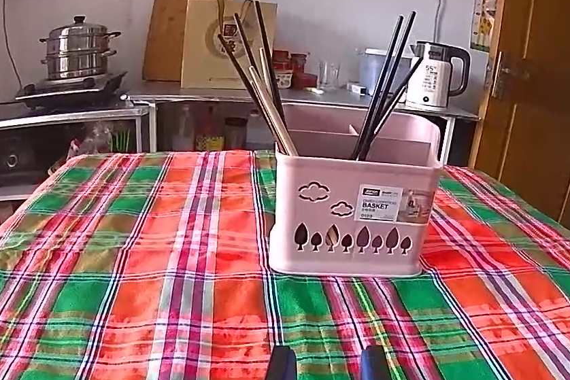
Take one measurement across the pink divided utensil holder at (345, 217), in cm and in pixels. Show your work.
True size ≈ 13.9 cm
Edges: (276, 187), (433, 200)
Apparent size = √((433 - 276)² + (200 - 187)²) = 158 px
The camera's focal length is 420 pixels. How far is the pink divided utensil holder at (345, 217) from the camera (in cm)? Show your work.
Depth = focal length · true size / apparent size = 420 · 13.9 / 158 = 36.9 cm
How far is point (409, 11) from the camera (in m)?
1.579
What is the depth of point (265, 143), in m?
1.582
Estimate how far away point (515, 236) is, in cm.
51.3
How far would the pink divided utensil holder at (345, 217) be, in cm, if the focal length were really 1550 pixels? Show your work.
Depth = focal length · true size / apparent size = 1550 · 13.9 / 158 = 136.4 cm
